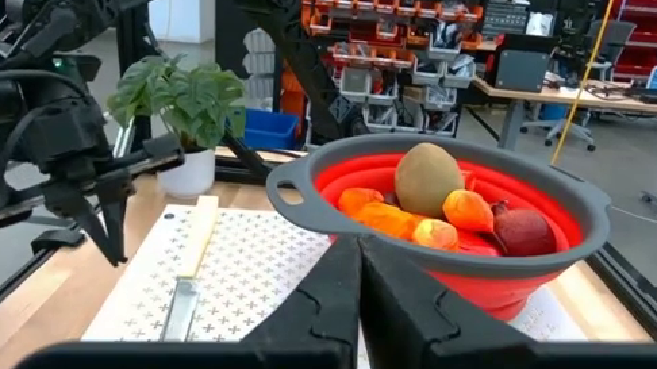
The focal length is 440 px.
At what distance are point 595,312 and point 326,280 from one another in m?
0.59

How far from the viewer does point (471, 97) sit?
2.49 m

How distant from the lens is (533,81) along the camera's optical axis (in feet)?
7.33

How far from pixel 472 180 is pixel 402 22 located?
212.8 cm

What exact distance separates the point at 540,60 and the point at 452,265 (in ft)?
7.59

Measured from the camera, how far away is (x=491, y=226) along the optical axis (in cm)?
29.1

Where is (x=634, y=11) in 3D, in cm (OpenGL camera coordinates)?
(293.7, 166.1, -420.4)

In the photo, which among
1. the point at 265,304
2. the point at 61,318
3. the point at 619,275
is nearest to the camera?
the point at 265,304

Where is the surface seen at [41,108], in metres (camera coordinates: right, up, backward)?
(-0.235, 0.062, -0.342)

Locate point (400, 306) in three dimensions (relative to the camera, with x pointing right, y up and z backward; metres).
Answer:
(0.011, -0.019, -0.068)

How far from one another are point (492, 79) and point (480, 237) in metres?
2.19

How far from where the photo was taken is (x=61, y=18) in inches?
14.27

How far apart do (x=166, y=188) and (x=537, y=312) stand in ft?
1.85

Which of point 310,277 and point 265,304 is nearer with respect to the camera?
point 310,277

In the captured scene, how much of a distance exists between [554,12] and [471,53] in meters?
2.90

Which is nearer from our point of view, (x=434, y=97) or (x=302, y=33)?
(x=302, y=33)

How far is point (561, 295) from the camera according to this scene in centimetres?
56.8

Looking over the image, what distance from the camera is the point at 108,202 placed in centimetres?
38.8

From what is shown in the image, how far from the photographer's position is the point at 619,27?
11.969ft

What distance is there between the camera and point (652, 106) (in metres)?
2.25

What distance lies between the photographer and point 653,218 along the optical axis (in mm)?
2847

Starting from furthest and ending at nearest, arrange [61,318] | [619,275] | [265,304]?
1. [619,275]
2. [61,318]
3. [265,304]

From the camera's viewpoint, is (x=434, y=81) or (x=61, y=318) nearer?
(x=61, y=318)
